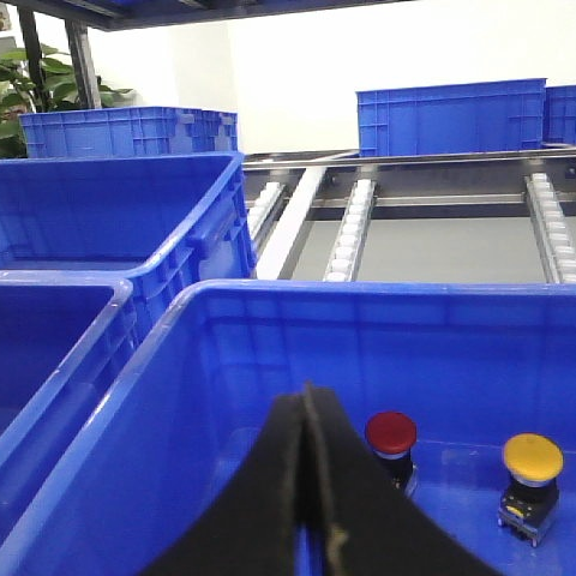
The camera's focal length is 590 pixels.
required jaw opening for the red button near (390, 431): 3.7 cm
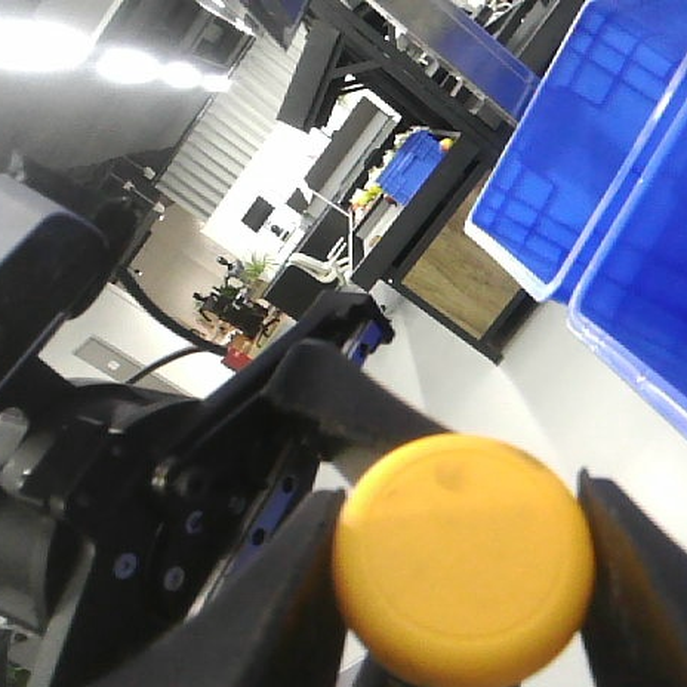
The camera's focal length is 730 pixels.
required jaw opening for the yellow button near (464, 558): 3.6 cm
